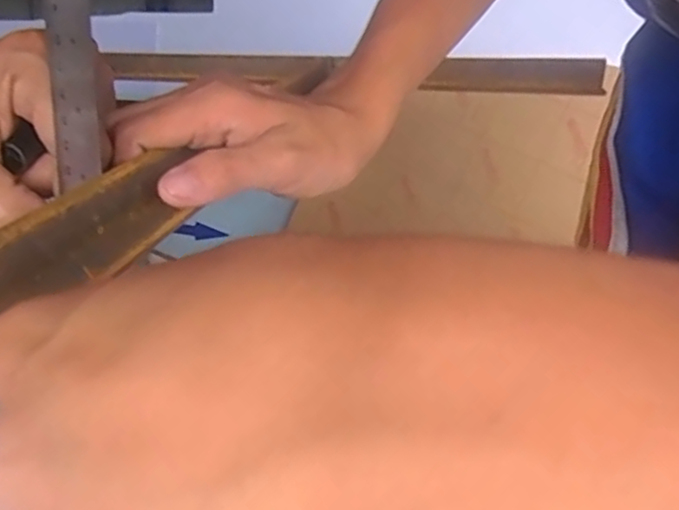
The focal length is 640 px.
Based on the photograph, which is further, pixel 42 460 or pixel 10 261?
pixel 10 261

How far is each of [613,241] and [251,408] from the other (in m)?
0.40

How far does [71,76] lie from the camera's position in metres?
0.22

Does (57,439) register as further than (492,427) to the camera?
Yes

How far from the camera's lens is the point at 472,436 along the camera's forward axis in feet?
0.29

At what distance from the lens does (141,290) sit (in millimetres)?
125

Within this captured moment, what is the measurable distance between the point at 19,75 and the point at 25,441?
162 mm

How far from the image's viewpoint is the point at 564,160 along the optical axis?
107.0 centimetres

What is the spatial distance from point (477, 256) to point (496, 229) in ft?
3.37

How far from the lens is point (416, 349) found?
92 mm

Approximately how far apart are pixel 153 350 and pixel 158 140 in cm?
16.0

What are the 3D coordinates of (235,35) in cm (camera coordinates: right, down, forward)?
(-20.3, -42.6, 118.2)

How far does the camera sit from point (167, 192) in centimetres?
23.6

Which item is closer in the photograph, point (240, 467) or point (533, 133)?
point (240, 467)

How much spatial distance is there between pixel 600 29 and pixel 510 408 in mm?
497

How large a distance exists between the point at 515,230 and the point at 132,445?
1.04 metres

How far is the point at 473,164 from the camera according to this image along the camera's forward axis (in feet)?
3.53

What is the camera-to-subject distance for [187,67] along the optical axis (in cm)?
58.8

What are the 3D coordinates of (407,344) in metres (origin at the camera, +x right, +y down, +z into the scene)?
(0.009, 0.012, 0.093)

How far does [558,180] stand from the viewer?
1.08 m

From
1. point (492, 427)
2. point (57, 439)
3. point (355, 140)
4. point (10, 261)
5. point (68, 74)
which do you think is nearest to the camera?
point (492, 427)

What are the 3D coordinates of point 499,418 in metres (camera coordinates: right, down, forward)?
(0.019, 0.019, 0.086)

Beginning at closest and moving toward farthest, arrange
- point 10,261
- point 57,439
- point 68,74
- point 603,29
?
point 57,439, point 10,261, point 68,74, point 603,29
